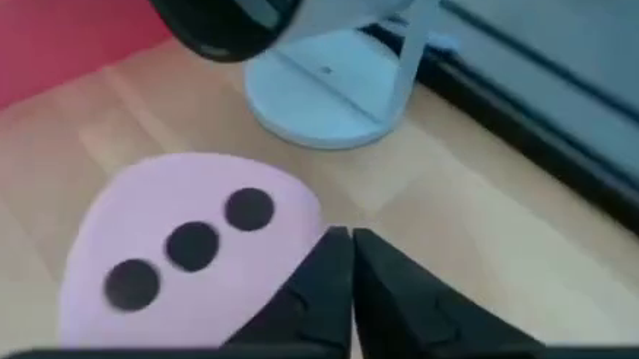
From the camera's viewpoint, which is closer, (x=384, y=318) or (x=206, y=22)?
(x=384, y=318)

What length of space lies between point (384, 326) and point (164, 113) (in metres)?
0.238

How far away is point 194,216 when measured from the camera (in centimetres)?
15.4

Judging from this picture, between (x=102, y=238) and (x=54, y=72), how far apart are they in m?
0.180

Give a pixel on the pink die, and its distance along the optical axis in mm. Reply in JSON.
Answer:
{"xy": [190, 266], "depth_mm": 144}

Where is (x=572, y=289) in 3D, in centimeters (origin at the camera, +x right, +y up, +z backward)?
(12.5, -5.4, -23.7)

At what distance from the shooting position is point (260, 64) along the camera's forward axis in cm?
29.5

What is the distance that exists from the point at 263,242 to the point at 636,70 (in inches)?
70.83

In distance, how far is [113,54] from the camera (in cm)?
29.7

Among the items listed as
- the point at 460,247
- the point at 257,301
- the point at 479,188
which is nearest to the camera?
the point at 257,301

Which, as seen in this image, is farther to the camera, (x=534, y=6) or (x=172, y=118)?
(x=534, y=6)

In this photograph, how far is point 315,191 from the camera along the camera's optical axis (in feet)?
0.846

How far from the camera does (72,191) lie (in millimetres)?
246

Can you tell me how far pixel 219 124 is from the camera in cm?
28.0

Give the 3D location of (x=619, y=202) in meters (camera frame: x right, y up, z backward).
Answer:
(0.161, -0.012, -0.257)

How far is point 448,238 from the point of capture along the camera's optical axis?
24.8cm

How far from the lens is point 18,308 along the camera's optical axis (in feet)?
0.690

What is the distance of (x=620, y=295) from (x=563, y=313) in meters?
0.033
